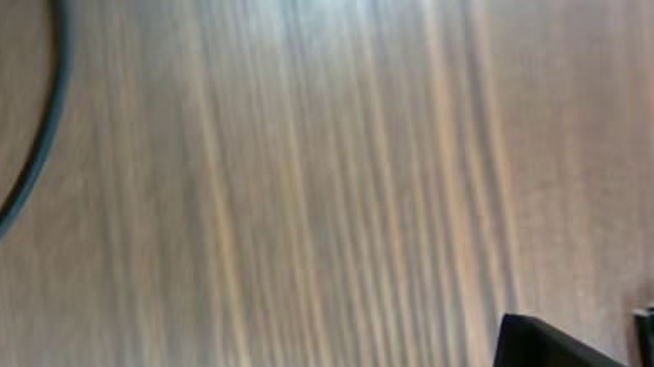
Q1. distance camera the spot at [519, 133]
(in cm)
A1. The distance from the camera to the spot at [519, 133] is 27.7 centimeters.

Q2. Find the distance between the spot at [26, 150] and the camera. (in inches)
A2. The estimated depth of the spot at [26, 150] from the camera is 6.4 inches.

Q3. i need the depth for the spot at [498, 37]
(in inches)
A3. The depth of the spot at [498, 37] is 10.6 inches.

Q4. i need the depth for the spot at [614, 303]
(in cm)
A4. Measured from the camera, the spot at [614, 303] is 31.4 centimeters away.

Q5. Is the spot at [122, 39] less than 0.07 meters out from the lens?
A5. no

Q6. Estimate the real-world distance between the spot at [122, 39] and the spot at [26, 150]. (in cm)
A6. Measured point to point, the spot at [122, 39] and the spot at [26, 150] are 4.9 centimeters apart.

